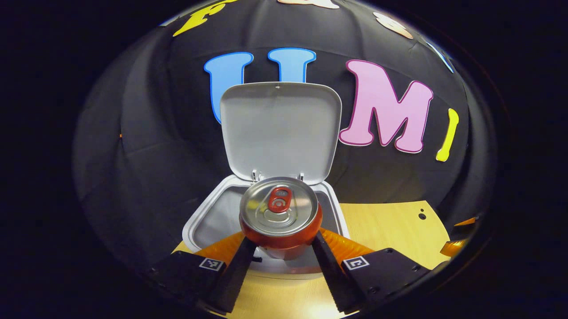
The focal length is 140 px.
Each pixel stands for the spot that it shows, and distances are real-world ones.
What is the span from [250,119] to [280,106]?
0.054 m

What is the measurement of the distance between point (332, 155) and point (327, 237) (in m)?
0.170

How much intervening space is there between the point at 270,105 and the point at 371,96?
312 mm

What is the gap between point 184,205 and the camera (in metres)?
0.582

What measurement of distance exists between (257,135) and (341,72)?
1.017 feet

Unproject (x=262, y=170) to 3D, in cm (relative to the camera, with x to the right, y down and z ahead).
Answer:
(-4.1, 1.7, 27.7)

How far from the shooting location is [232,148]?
0.817 ft

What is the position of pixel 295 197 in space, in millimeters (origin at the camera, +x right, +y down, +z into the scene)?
(9, 28, 97)

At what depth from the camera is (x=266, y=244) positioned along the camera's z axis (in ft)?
0.287

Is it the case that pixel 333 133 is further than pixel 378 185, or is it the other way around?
pixel 378 185

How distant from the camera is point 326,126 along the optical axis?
21.4 centimetres

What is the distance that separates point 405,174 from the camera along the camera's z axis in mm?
438

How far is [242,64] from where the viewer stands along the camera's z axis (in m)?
0.300

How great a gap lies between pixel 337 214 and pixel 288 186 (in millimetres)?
152

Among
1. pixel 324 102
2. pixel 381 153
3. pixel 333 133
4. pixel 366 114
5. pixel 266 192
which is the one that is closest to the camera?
pixel 266 192

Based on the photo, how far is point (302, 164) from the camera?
260 millimetres

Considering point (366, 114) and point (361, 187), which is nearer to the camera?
point (366, 114)

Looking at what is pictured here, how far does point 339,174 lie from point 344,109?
264 mm

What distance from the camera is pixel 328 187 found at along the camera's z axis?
0.264 meters

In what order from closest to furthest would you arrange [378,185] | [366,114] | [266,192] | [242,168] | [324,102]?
[266,192], [324,102], [242,168], [366,114], [378,185]

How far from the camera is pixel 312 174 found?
0.885ft

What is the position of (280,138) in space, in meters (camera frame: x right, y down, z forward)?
(-0.006, -0.046, 0.235)

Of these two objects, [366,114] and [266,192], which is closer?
[266,192]
